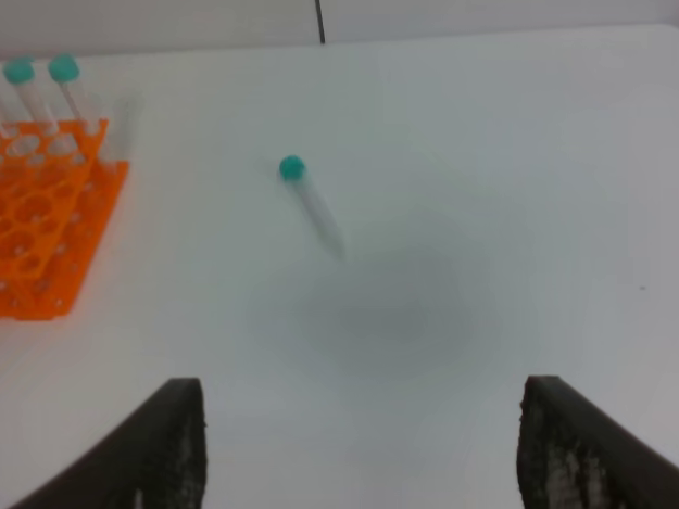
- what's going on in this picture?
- a clear tube with a teal cap lies on a pale tabletop, with an orange rack holding similar tubes at the left and two dark gripper fingers at the bottom.
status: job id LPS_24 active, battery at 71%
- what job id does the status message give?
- the job id is LPS_24.
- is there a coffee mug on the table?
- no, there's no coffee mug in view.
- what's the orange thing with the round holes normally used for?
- holding tubes upright
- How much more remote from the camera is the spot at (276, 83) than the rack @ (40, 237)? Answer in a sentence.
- Seen from the camera, the spot at (276, 83) lies further off than the rack @ (40, 237) by about 182 millimetres.
